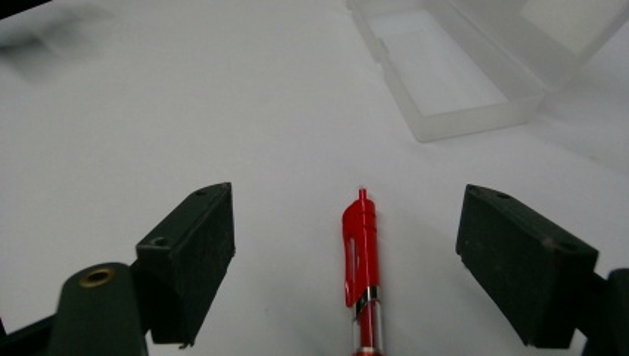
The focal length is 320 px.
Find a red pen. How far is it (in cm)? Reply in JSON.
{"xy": [361, 252], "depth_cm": 14.0}
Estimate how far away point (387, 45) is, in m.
0.265
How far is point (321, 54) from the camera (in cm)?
26.9
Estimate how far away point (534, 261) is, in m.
0.070
